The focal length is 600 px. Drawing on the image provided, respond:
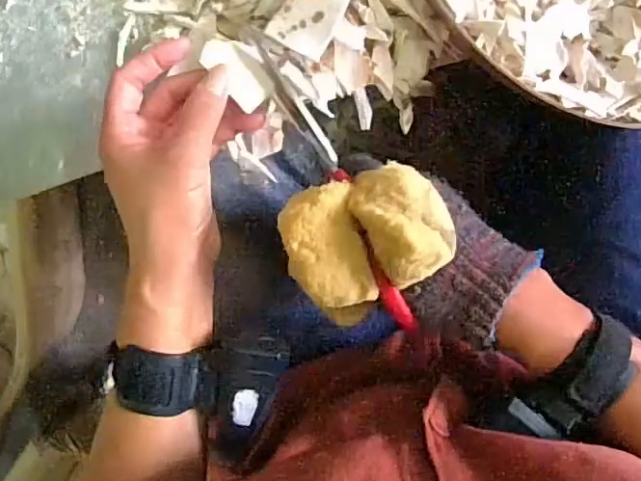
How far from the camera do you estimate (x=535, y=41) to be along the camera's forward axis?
1.048ft

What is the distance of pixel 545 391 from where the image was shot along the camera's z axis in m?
0.323

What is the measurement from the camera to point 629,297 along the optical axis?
1.197 ft

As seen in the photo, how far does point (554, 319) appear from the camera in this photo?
285 mm

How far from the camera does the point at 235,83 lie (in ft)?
1.034

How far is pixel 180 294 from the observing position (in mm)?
299

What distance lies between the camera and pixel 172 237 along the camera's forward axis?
0.291m

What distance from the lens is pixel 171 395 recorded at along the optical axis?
0.299 m

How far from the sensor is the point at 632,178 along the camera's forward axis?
373 millimetres
